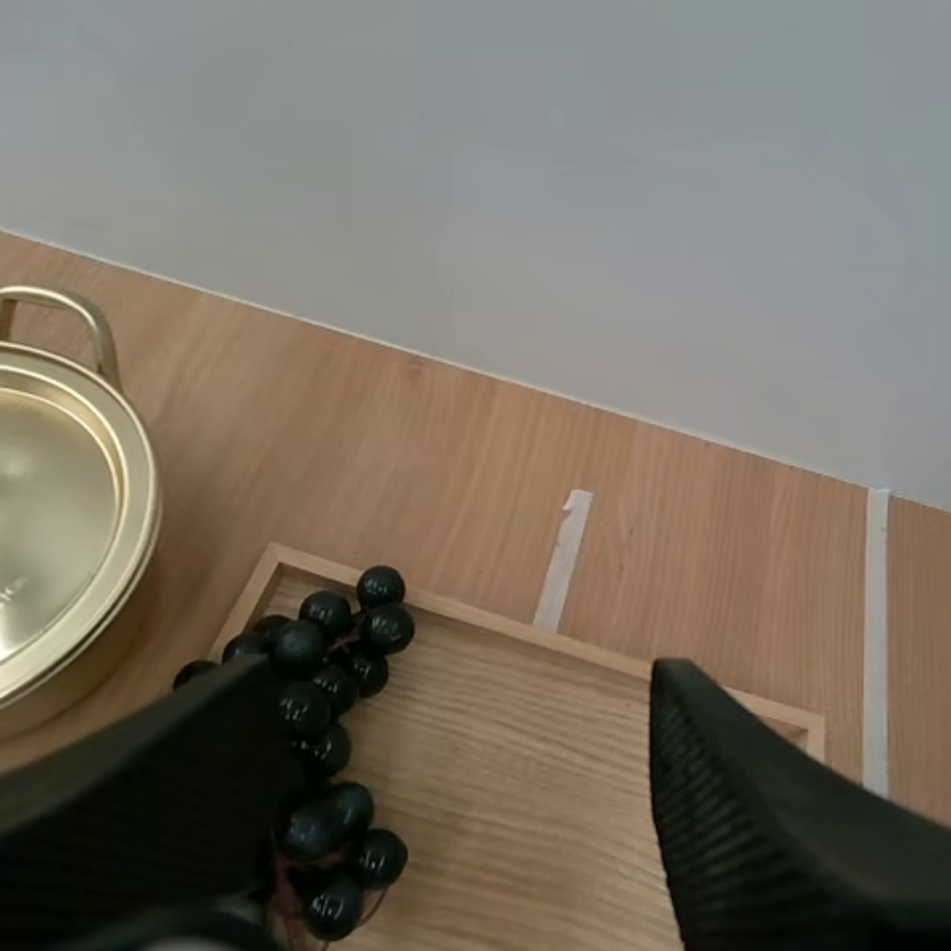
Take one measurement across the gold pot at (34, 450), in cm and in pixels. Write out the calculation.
Physical span ≈ 17.6 cm
Edges: (36, 288), (36, 722)
Span in the image = 722 - 288 = 434 px
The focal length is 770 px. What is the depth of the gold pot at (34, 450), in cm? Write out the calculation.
Depth = focal length * physical span / span in the image = 770 * 17.6 / 434 = 31.2 cm
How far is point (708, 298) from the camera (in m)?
0.36
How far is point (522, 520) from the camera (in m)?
0.40
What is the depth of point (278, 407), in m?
0.41
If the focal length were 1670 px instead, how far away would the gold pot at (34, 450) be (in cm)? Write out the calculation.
Depth = focal length * physical span / span in the image = 1670 * 17.6 / 434 = 67.7 cm
